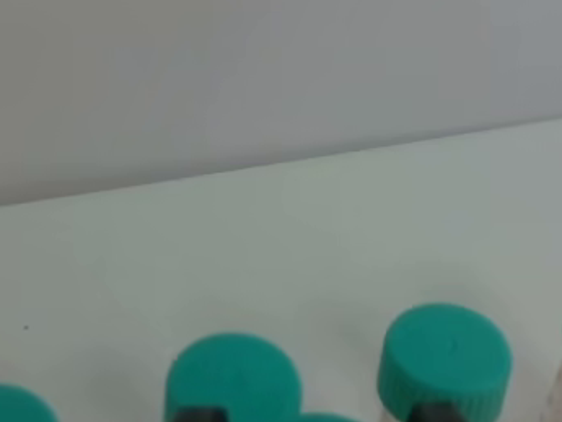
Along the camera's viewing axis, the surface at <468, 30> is 38.4 centimetres out.
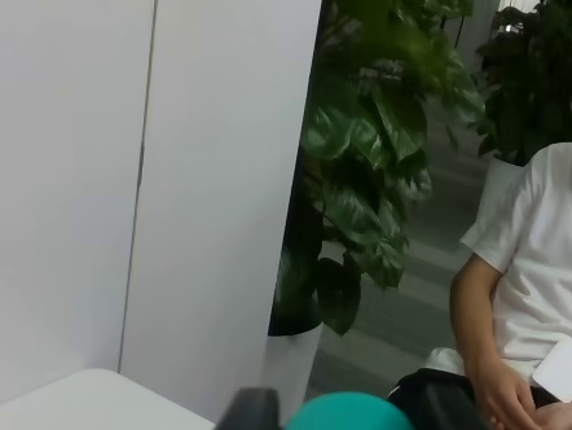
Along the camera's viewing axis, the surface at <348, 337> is 225.8 centimetres out.
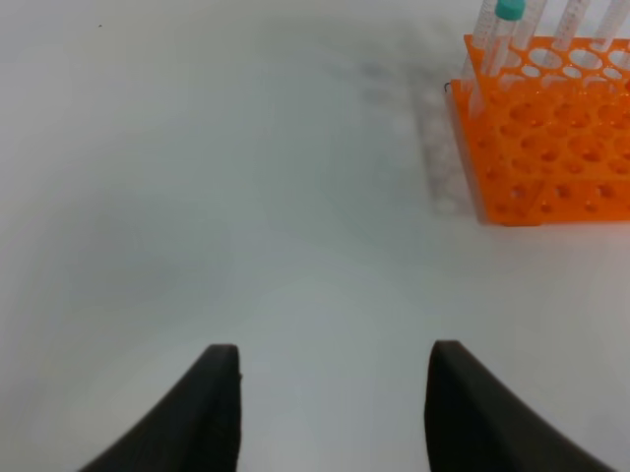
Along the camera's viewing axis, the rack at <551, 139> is 39.4 centimetres out.
